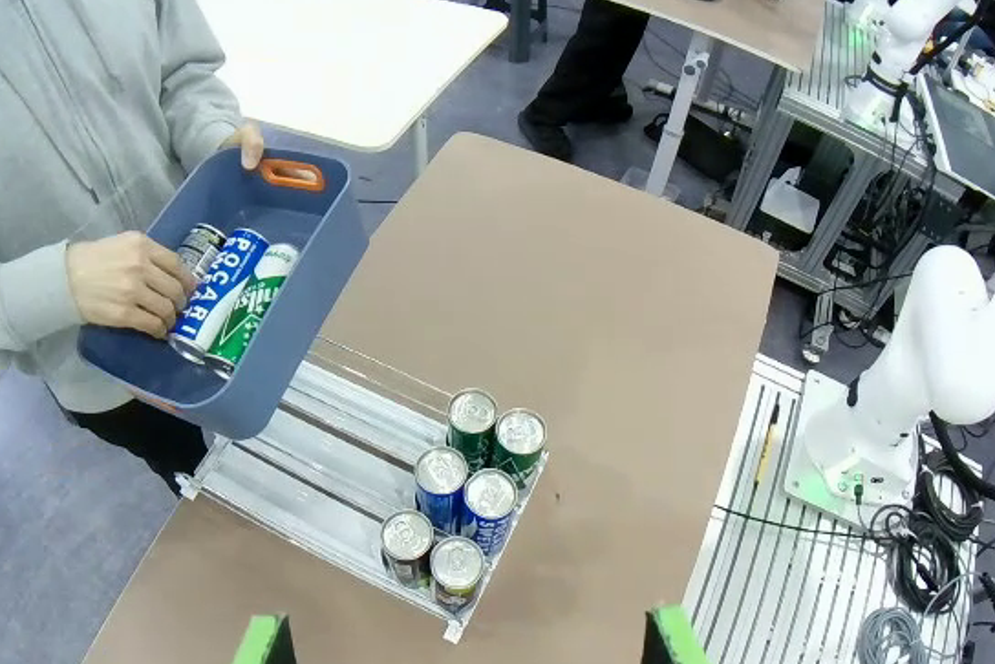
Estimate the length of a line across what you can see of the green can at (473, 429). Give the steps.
Real span: about 4.6 cm
Endpoints: (449, 429), (494, 429)
Span in the image = 494 - 449 = 45 px
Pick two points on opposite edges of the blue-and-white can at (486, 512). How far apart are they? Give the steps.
Real span: about 4.5 cm
Endpoints: (464, 510), (512, 515)
Span in the image = sqrt((512 - 464)^2 + (515 - 510)^2) = 48 px
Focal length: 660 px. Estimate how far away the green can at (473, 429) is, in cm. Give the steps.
Depth = focal length * real span / span in the image = 660 * 4.6 / 45 = 67.5 cm
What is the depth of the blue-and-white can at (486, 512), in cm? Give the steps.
Depth = focal length * real span / span in the image = 660 * 4.5 / 48 = 61.9 cm
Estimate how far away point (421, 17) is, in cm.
130.9
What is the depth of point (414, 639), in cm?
69.6
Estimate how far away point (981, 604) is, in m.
0.84
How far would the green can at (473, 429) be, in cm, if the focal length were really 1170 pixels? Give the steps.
Depth = focal length * real span / span in the image = 1170 * 4.6 / 45 = 119.6 cm
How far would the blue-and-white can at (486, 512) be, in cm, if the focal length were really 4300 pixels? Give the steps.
Depth = focal length * real span / span in the image = 4300 * 4.5 / 48 = 403.1 cm
